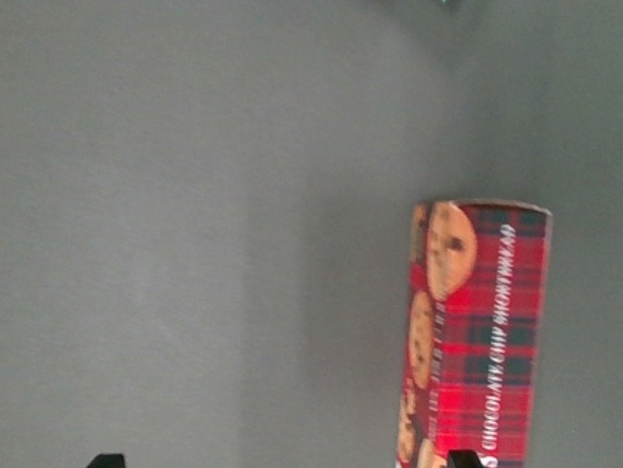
At what distance from the camera does the point at [574, 190] appear? 12.4 in
delta depth the point at [94, 49] vs the point at [452, 261]? 2.9 in
Let me check the distance from the point at [389, 183] to the point at [574, 190]. 4.2 in
